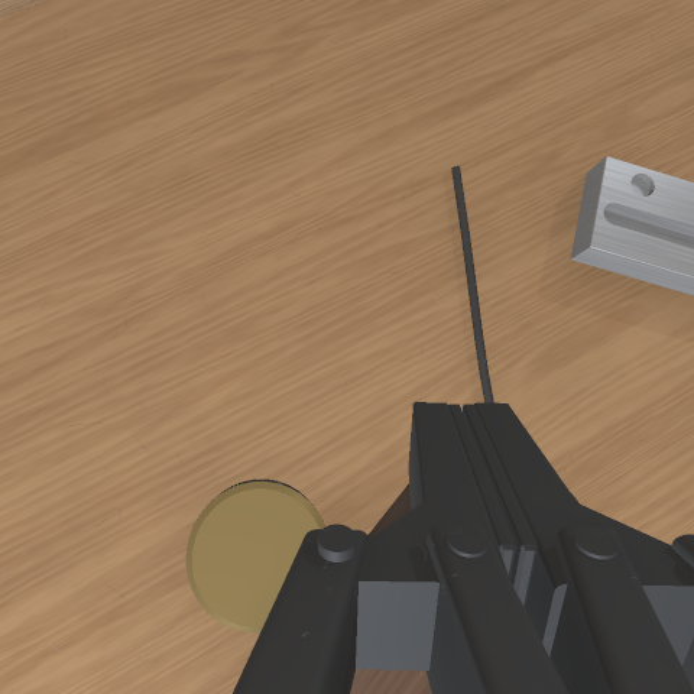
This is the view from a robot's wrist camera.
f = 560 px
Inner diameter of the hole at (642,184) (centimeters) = 1.8
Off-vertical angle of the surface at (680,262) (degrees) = 90
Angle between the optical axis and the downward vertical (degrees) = 13
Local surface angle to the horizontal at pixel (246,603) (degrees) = 0
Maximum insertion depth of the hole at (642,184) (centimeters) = 0.6
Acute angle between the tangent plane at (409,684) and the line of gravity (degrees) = 90
